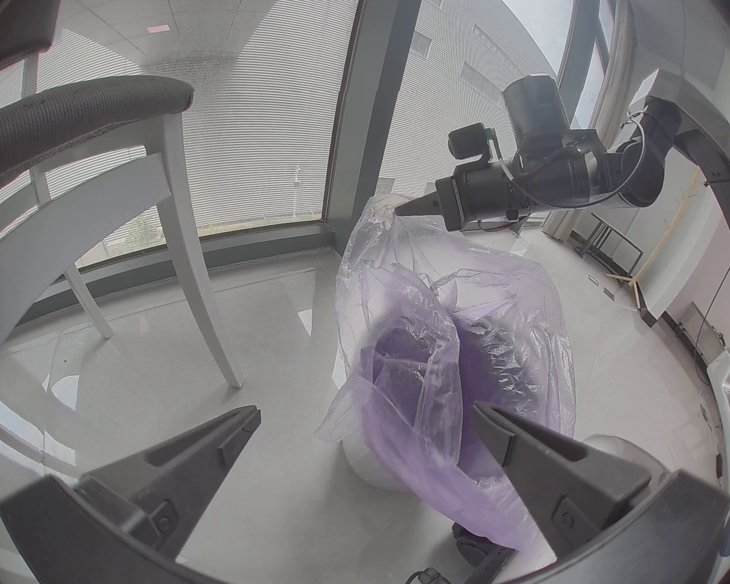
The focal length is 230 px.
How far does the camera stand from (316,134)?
22.35 inches

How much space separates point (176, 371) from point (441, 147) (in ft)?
3.650

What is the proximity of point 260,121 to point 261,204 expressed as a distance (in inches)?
9.26

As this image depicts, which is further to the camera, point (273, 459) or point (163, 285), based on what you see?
point (163, 285)

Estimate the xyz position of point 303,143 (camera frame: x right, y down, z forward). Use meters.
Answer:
(-0.172, -0.419, 0.566)

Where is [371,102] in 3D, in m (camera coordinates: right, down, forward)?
(0.017, -0.454, 0.455)

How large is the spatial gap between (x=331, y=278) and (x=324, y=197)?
0.899 ft

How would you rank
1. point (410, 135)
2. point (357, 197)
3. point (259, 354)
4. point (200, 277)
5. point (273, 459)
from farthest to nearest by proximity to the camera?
point (410, 135) → point (357, 197) → point (259, 354) → point (273, 459) → point (200, 277)

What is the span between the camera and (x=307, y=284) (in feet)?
2.004

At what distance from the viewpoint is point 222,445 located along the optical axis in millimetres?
56

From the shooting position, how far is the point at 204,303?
9.12 inches

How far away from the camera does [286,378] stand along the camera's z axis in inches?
16.13

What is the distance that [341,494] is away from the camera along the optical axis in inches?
11.12

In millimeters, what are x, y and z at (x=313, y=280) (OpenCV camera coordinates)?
(-143, -31, 627)

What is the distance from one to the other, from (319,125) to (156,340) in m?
0.680

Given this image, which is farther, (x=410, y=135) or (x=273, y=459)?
(x=410, y=135)

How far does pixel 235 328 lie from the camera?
45.8cm

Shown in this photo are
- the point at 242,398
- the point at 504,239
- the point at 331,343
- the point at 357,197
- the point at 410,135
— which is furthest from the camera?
the point at 504,239

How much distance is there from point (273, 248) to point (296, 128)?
1.145 feet

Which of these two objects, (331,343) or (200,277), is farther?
(331,343)

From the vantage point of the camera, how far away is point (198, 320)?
0.817 feet

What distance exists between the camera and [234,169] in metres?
0.513

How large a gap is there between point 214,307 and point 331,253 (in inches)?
20.03
